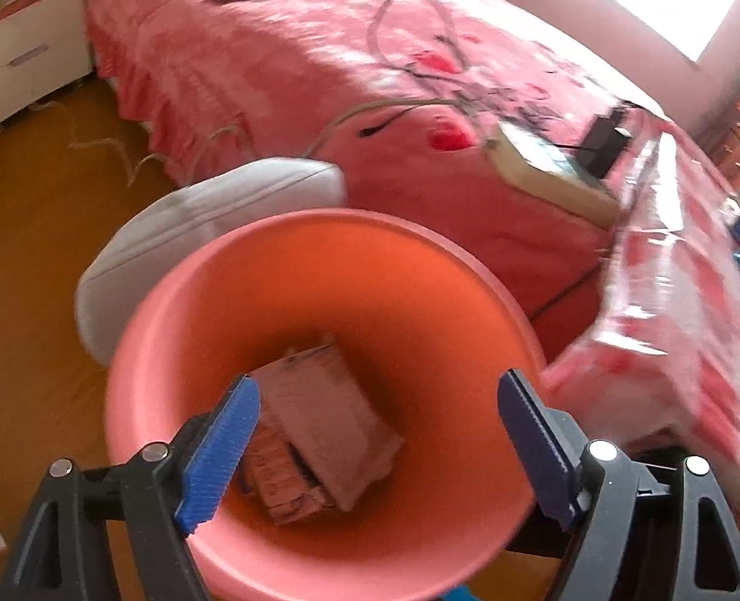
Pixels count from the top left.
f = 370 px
Is point 476,159 less than 40cm from the camera? (yes/no) Yes.
For this image, determine the depth of point 74,364. (in cm) A rough figure will do. That's 50cm.
Is point 302,380 farther from the camera than point 170,367, or is it the other way around? I'd go with point 302,380.
